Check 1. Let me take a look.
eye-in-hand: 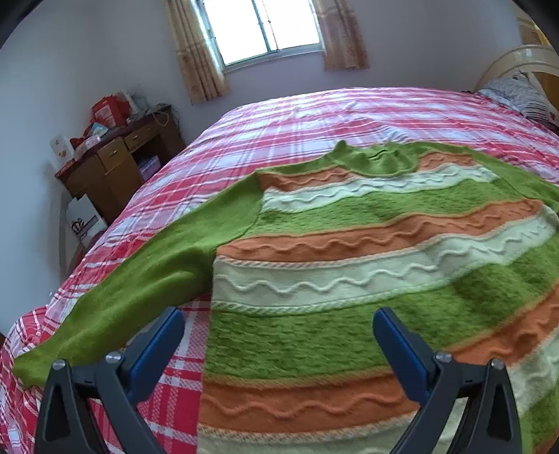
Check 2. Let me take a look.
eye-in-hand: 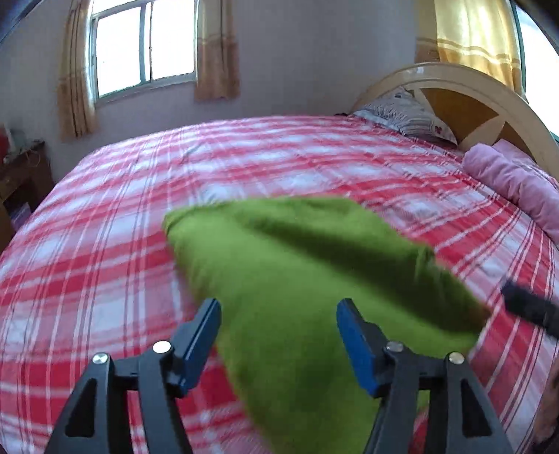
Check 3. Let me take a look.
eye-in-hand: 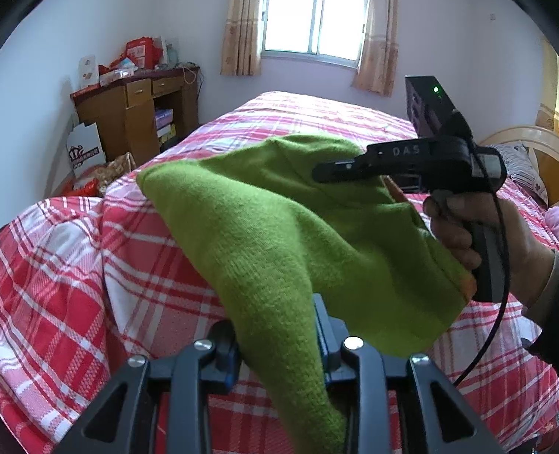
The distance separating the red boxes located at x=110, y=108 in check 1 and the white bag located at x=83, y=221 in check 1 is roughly 101 cm.
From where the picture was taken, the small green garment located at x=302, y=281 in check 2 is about 16 cm away.
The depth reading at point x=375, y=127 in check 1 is 40 cm.
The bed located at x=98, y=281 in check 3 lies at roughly 14 cm from the camera.
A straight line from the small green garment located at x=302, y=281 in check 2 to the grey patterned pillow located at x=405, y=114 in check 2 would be 120 cm long.
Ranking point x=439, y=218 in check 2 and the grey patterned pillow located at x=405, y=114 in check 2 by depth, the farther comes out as the grey patterned pillow located at x=405, y=114 in check 2.
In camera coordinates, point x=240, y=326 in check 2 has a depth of 14 cm.
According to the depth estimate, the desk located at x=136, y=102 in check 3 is 107 cm from the camera.
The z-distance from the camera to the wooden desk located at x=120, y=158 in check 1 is 123 cm.
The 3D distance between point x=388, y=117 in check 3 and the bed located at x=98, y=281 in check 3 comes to 134 cm.
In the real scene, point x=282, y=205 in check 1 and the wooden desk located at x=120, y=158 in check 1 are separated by 154 cm, point to point.
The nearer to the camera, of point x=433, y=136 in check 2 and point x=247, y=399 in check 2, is point x=247, y=399 in check 2.
